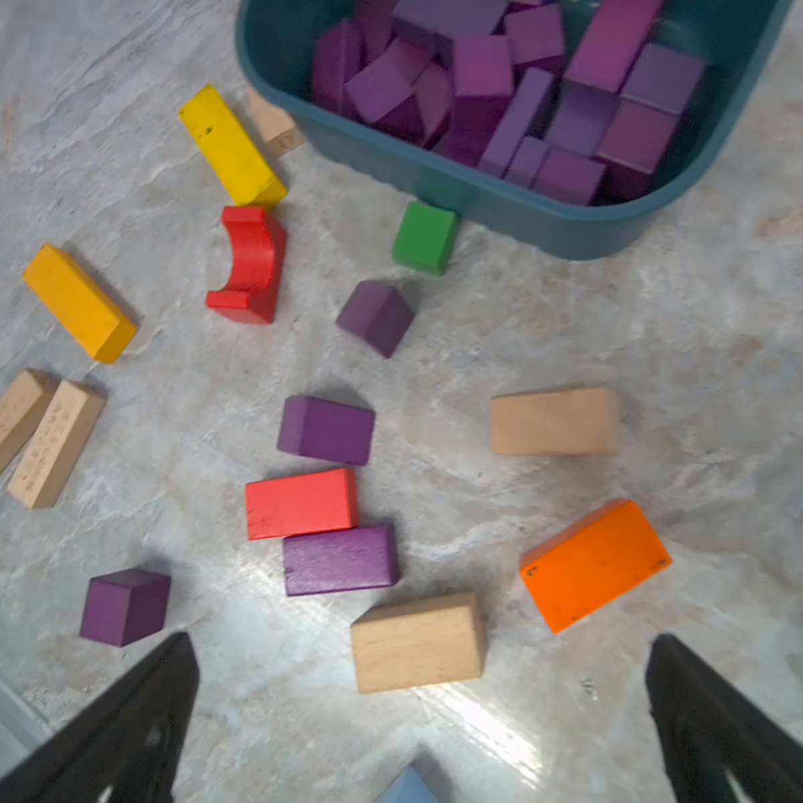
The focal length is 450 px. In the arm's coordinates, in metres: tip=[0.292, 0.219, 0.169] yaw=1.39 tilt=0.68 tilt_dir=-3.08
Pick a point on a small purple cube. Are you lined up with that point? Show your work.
Small purple cube: at (128, 597)
Going straight down, the gripper lands at: (487, 561)
Offset right in the picture ≈ -0.196 m
Offset up in the picture ≈ -0.022 m
Picture right, in the arm's axes = (cos(yaw), sin(yaw)) = (cos(1.39), sin(1.39)) = (0.180, 0.984)
Picture up, in the arm's axes = (-sin(yaw), cos(yaw)) = (-0.984, 0.180)
Move = offset right × picture right + offset up × picture up = -0.196 × (0.180, 0.984) + (-0.022) × (-0.984, 0.180) = (-0.014, -0.197) m
New position = tip + move = (0.292, 0.219) + (-0.014, -0.197) = (0.278, 0.022) m
Distance to move = √((-0.014)² + (-0.197)²) = 0.197 m
Lined up (within 0.02 m)? 0.197 ≥ 0.02, so no
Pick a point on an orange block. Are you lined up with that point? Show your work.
Orange block: at (609, 550)
Going straight down, the gripper lands at: (487, 561)
Offset right in the picture ≈ 0.058 m
Offset up in the picture ≈ 0.010 m
Picture right, in the arm's axes = (cos(yaw), sin(yaw)) = (cos(1.39), sin(1.39)) = (0.180, 0.984)
Picture up, in the arm's axes = (-sin(yaw), cos(yaw)) = (-0.984, 0.180)
Move = offset right × picture right + offset up × picture up = 0.058 × (0.180, 0.984) + 0.010 × (-0.984, 0.180) = (0.001, 0.059) m
New position = tip + move = (0.292, 0.219) + (0.001, 0.059) = (0.293, 0.278) m
Distance to move = √(0.001² + 0.059²) = 0.059 m
Lined up (within 0.02 m)? 0.059 ≥ 0.02, so no
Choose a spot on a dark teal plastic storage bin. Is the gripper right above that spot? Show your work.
Dark teal plastic storage bin: at (725, 31)
Going straight down, the gripper lands at: (487, 561)
Offset right in the picture ≈ 0.122 m
Offset up in the picture ≈ 0.242 m
Picture right, in the arm's axes = (cos(yaw), sin(yaw)) = (cos(1.39), sin(1.39)) = (0.180, 0.984)
Picture up, in the arm's axes = (-sin(yaw), cos(yaw)) = (-0.984, 0.180)
Move = offset right × picture right + offset up × picture up = 0.122 × (0.180, 0.984) + 0.242 × (-0.984, 0.180) = (-0.216, 0.164) m
New position = tip + move = (0.292, 0.219) + (-0.216, 0.164) = (0.076, 0.383) m
Distance to move = √((-0.216)² + 0.164²) = 0.271 m
Lined up (within 0.02 m)? 0.271 ≥ 0.02, so no
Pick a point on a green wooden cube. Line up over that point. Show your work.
Green wooden cube: at (427, 232)
Going straight down, the gripper lands at: (487, 561)
Offset right in the picture ≈ -0.031 m
Offset up in the picture ≈ 0.170 m
Picture right, in the arm's axes = (cos(yaw), sin(yaw)) = (cos(1.39), sin(1.39)) = (0.180, 0.984)
Picture up, in the arm's axes = (-sin(yaw), cos(yaw)) = (-0.984, 0.180)
Move = offset right × picture right + offset up × picture up = -0.031 × (0.180, 0.984) + 0.170 × (-0.984, 0.180) = (-0.173, 0.000) m
New position = tip + move = (0.292, 0.219) + (-0.173, 0.000) = (0.119, 0.219) m
Distance to move = √((-0.173)² + 0.000²) = 0.173 m
Lined up to begin with (within 0.02 m)? 0.173 ≥ 0.02, so no
